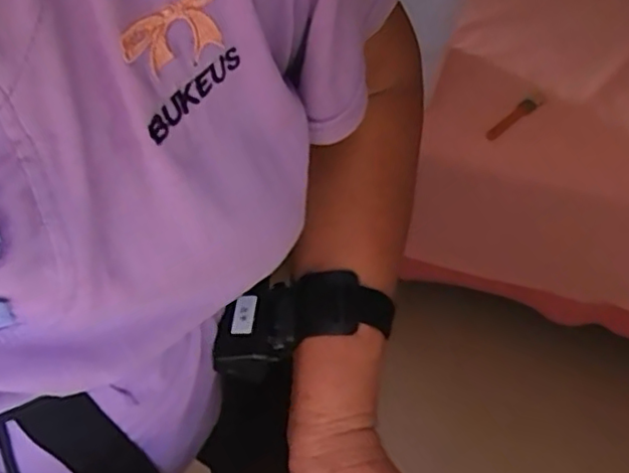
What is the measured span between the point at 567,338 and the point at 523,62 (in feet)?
2.641

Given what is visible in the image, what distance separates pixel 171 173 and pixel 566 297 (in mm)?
1148

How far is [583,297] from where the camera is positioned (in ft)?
4.038

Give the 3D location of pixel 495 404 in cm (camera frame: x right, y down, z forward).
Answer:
(50.5, 46.6, 177.7)

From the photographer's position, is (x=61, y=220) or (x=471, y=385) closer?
(x=61, y=220)

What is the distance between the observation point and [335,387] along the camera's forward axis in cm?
33.6

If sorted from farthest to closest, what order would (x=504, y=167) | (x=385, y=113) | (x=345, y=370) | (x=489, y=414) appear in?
(x=489, y=414) > (x=504, y=167) > (x=385, y=113) > (x=345, y=370)

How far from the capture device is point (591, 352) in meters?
1.741

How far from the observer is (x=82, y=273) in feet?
0.714

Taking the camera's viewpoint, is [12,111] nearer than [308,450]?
Yes

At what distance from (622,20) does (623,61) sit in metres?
0.109

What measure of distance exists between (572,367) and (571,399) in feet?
0.285

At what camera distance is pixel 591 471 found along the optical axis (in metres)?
1.580

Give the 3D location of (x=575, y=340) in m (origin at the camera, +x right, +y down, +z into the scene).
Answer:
(0.731, 0.292, 1.791)

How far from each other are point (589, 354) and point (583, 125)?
0.783 meters

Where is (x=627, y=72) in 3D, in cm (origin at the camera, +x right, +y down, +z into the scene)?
(67.1, -35.0, 136.8)

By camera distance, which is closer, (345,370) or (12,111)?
(12,111)

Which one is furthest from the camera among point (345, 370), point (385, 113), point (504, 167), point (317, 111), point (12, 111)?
point (504, 167)

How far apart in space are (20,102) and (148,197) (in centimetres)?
5.7

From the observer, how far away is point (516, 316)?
1.875 metres

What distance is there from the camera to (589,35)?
1427 mm

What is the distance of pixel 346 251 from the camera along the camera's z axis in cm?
35.9

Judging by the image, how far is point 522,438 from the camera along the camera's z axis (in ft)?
5.614
